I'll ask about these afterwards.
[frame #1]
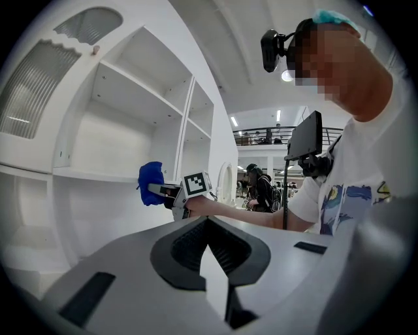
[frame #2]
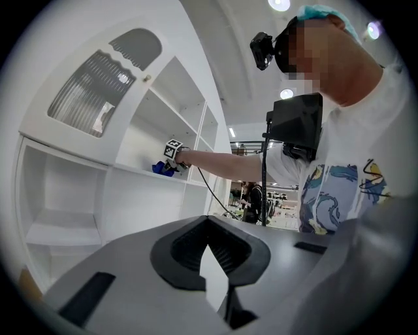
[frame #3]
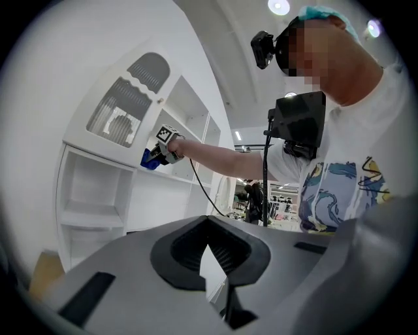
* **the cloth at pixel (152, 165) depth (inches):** 16.4
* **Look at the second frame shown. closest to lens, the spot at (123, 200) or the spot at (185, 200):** spot at (123, 200)
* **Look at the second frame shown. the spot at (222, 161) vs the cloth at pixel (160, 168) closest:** spot at (222, 161)
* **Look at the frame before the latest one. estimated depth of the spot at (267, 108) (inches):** 160.7
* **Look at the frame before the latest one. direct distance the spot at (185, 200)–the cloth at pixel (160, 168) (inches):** 18.5
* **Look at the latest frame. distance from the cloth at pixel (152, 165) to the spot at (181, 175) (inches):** 13.6
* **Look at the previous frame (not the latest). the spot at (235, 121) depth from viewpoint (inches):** 205.7
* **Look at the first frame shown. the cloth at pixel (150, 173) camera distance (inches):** 11.2
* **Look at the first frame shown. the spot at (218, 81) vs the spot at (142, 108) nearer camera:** spot at (142, 108)
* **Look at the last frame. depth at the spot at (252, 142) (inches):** 215.8
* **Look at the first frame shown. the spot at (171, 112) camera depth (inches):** 15.9
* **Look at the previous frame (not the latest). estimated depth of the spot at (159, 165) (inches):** 20.8
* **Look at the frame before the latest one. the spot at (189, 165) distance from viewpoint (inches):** 20.2
